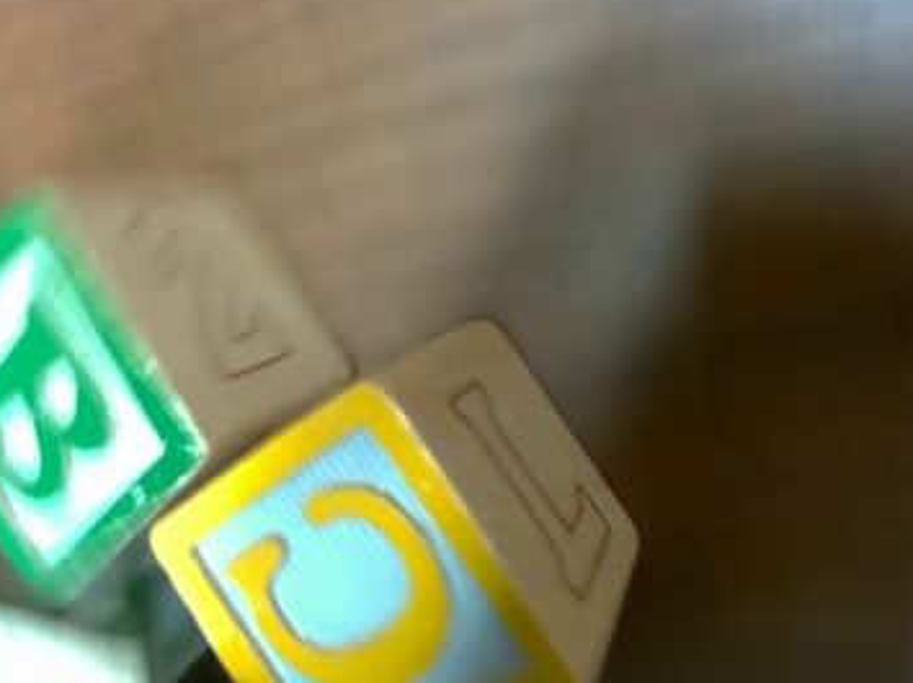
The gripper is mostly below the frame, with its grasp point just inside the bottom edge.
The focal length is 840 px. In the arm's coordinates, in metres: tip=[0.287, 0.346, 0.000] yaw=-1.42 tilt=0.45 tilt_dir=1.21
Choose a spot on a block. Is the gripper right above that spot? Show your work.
Block: pixel (398, 557)
Spot straight below the gripper: (406, 625)
Offset right in the picture ≈ 0.011 m
Offset up in the picture ≈ 0.025 m
Picture right, in the arm's axes = (cos(yaw), sin(yaw)) = (cos(-1.42), sin(-1.42)) = (0.150, -0.989)
Picture up, in the arm's axes = (-sin(yaw), cos(yaw)) = (0.989, 0.150)
Move = offset right · picture right + offset up · picture up = 0.011 · (0.150, -0.989) + 0.025 · (0.989, 0.150) = (0.026, -0.007) m
Target = tip + move = (0.287, 0.346) + (0.026, -0.007) = (0.313, 0.339) m
Length of the move = √(0.026² + (-0.007)²) = 0.027 m
Lined up (within 0.02 m)? 0.027 ≥ 0.02, so no
